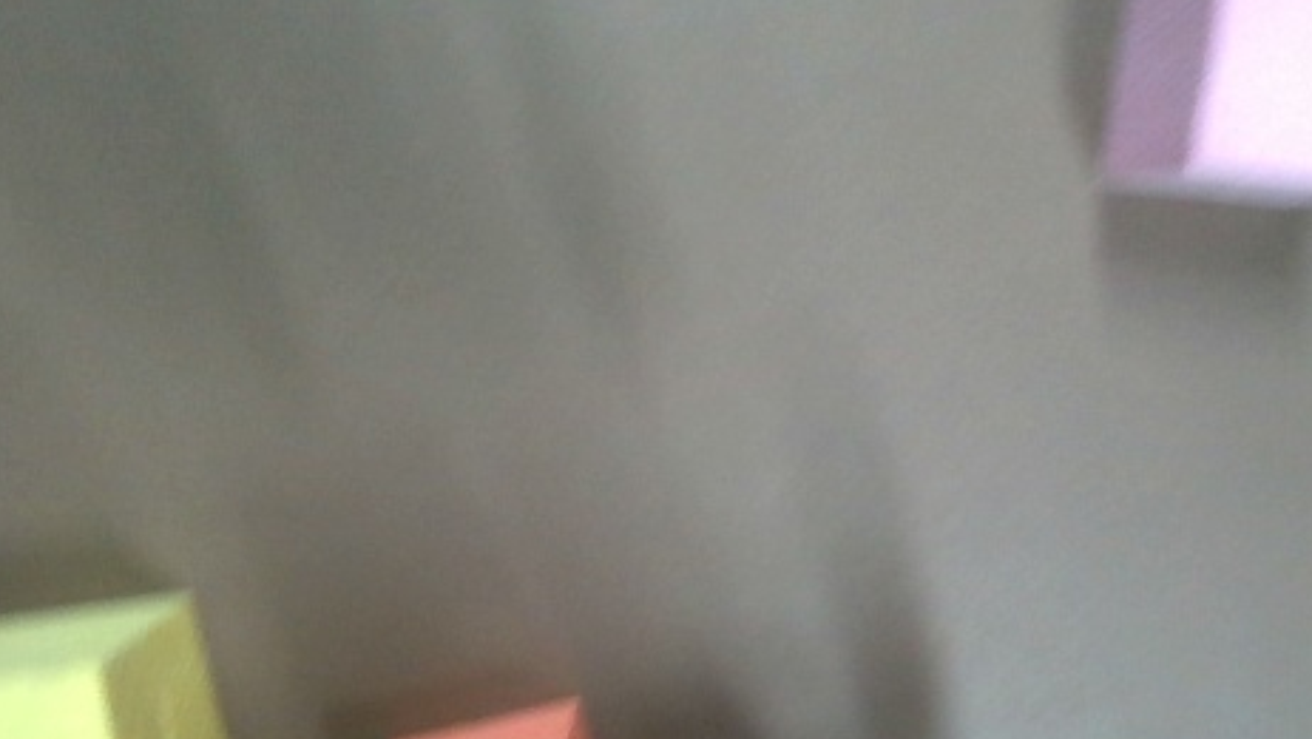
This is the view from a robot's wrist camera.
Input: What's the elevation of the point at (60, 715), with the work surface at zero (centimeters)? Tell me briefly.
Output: It's 5.9 cm up.
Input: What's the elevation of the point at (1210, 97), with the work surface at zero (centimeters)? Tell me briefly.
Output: It's 5.6 cm up.
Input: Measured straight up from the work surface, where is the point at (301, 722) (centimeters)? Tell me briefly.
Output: Its height is 0.0 cm.
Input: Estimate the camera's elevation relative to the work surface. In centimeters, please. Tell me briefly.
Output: The camera is at 32.2 cm.
